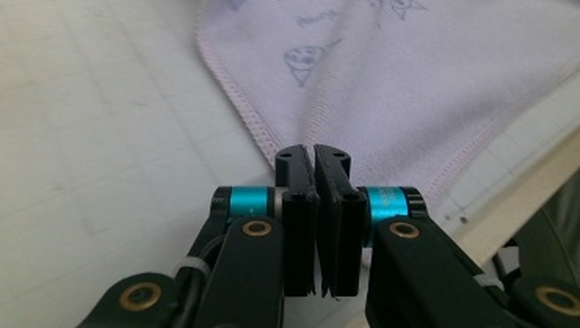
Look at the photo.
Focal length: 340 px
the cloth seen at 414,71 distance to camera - 17.4 cm
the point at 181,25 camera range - 15.4 cm
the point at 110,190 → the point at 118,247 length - 1.9 cm
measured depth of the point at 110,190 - 10.4 cm
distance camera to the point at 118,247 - 9.6 cm
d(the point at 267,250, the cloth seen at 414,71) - 14.4 cm
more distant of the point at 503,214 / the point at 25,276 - the point at 503,214
